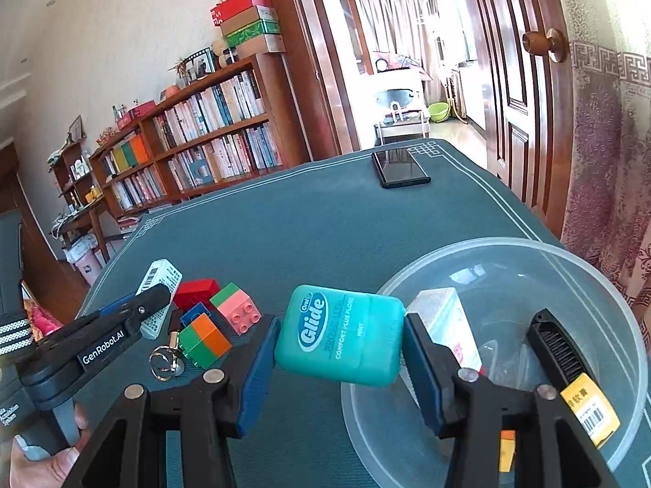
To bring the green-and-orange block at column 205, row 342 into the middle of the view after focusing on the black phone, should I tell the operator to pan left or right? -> left
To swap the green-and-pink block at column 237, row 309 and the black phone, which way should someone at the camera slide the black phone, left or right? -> left
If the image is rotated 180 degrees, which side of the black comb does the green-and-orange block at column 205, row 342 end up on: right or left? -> right
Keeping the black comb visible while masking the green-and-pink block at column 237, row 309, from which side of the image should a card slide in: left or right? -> left
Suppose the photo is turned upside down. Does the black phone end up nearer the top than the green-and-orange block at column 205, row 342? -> no
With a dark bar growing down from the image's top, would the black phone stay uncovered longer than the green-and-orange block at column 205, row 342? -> no
